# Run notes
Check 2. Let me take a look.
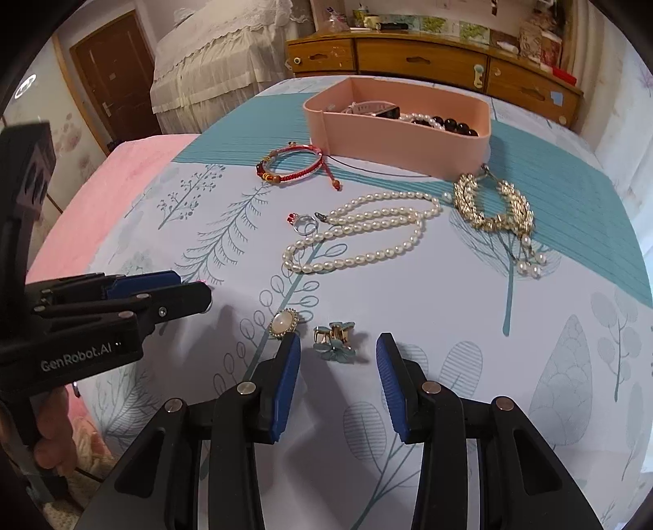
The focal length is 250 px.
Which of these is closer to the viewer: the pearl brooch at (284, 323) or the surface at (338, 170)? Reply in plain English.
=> Weighing the pearl brooch at (284, 323) against the surface at (338, 170) for camera distance, the nearer is the pearl brooch at (284, 323).
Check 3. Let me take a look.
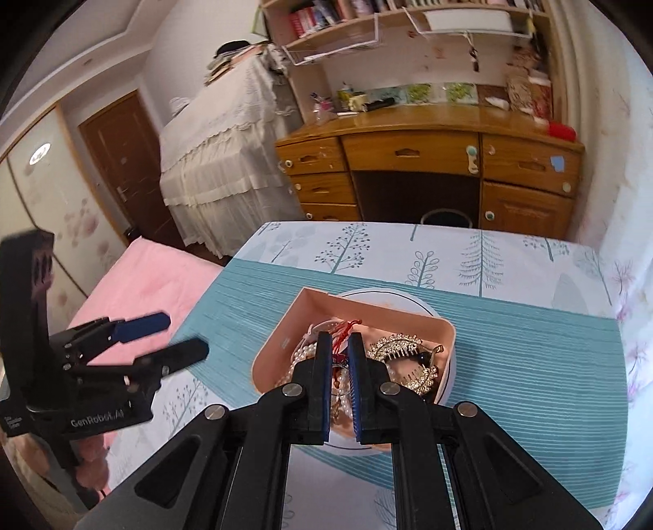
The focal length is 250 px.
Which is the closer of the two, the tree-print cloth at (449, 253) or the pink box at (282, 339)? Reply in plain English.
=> Of the tree-print cloth at (449, 253) and the pink box at (282, 339), the lower depth value goes to the pink box.
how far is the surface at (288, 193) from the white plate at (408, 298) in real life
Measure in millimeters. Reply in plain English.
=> The estimated distance from the surface at (288, 193) to the white plate at (408, 298) is 1069 millimetres.
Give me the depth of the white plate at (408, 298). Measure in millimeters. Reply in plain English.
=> The white plate at (408, 298) appears at a camera distance of 300 millimetres.
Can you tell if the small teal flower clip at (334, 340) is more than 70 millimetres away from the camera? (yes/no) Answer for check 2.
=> yes
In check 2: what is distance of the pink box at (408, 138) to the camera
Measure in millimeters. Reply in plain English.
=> The distance between the lens and the pink box at (408, 138) is 170 millimetres.
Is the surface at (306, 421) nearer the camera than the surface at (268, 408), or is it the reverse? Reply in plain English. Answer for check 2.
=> From the camera's viewpoint, the closer of the surface at (306, 421) and the surface at (268, 408) is the surface at (268, 408).
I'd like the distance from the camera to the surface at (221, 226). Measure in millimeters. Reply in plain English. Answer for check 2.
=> The range from the camera to the surface at (221, 226) is 194 millimetres.
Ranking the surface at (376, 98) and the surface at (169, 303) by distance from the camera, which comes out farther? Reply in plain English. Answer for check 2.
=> From the camera's viewpoint, the farther of the surface at (376, 98) and the surface at (169, 303) is the surface at (376, 98).
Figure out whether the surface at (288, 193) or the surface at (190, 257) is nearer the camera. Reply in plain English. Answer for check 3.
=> In the depth comparison of the surface at (190, 257) and the surface at (288, 193), the closer one is the surface at (190, 257).
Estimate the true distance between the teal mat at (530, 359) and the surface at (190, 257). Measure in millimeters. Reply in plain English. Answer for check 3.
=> The distance of the teal mat at (530, 359) from the surface at (190, 257) is about 1020 millimetres.
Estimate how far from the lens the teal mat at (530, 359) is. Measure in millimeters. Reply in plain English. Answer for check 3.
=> Seen from the camera, the teal mat at (530, 359) lies at a depth of 194 millimetres.
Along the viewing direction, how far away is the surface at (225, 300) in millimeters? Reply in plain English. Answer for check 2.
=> Relative to the camera, the surface at (225, 300) sits at a depth of 157 millimetres.
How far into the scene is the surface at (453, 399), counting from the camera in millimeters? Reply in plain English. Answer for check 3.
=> The estimated depth of the surface at (453, 399) from the camera is 201 millimetres.
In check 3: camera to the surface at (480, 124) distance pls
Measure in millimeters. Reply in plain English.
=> Along the camera's viewing axis, the surface at (480, 124) is 551 millimetres out.
